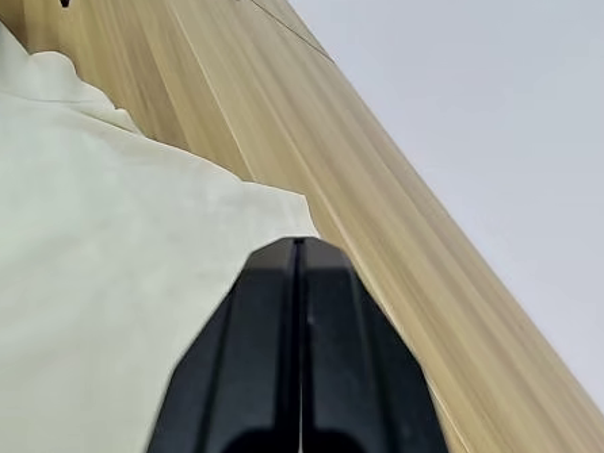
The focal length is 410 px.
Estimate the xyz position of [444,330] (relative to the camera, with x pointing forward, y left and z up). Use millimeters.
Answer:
(456, -150, -111)

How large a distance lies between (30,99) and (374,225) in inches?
14.59

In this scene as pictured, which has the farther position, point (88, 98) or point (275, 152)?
point (275, 152)

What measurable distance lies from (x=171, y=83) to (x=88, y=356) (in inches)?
11.44

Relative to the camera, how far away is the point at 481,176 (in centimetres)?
64.1

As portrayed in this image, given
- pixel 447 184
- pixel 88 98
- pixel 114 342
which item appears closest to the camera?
pixel 114 342

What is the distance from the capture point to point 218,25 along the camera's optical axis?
1.828 ft

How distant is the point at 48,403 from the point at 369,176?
472mm

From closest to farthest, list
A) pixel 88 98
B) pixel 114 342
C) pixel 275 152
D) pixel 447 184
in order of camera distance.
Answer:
1. pixel 114 342
2. pixel 88 98
3. pixel 275 152
4. pixel 447 184

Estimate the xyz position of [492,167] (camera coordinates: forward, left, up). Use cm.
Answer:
(63.3, -27.7, 8.8)

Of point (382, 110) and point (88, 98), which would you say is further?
point (382, 110)

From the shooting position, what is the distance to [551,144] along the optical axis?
59.4 centimetres

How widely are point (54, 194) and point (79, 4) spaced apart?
24.2cm

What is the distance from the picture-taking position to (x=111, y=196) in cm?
28.1

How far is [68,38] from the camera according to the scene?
0.345 metres

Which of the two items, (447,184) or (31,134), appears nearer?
(31,134)

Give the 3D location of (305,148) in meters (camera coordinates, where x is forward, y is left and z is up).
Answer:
(0.507, -0.004, 0.097)

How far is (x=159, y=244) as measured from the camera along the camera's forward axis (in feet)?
0.936

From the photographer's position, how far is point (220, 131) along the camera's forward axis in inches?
16.13

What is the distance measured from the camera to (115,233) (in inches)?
10.59

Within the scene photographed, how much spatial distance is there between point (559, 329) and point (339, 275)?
64.0cm

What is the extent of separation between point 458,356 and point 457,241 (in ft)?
0.764

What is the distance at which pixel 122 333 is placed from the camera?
0.768 ft
